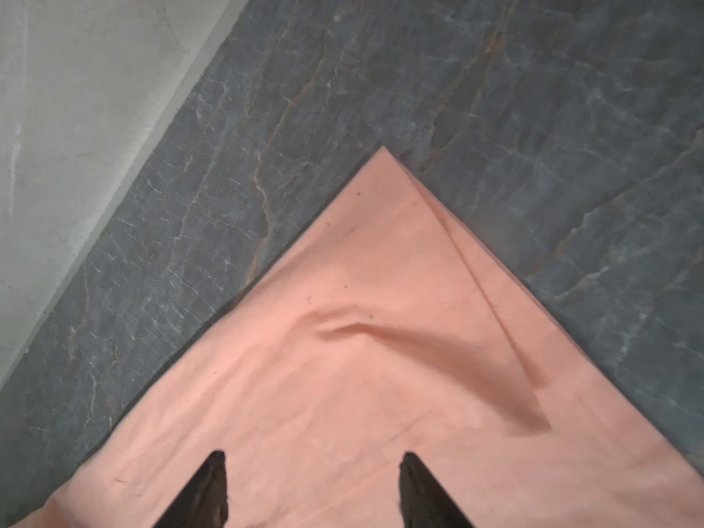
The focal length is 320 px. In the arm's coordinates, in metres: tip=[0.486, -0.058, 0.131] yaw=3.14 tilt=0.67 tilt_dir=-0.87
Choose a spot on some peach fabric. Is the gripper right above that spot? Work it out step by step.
Peach fabric: pixel (388, 347)
Where the gripper would land: (396, 374)
Gap right in the picture ≈ -0.004 m
Gap up in the picture ≈ 0.015 m
Picture right, in the arm's axes = (cos(yaw), sin(yaw)) = (cos(3.14), sin(3.14)) = (-1.000, 0.002)
Picture up, in the arm's axes = (-sin(yaw), cos(yaw)) = (-0.002, -1.000)
Move = gap right × picture right + gap up × picture up = -0.004 × (-1.000, 0.002) + 0.015 × (-0.002, -1.000) = (0.004, -0.015) m
New position = tip + move = (0.486, -0.058) + (0.004, -0.015) = (0.490, -0.073) m
Distance to move = √(0.004² + (-0.015)²) = 0.016 m
Lined up (within 0.02 m)? 0.016 < 0.02, so yes
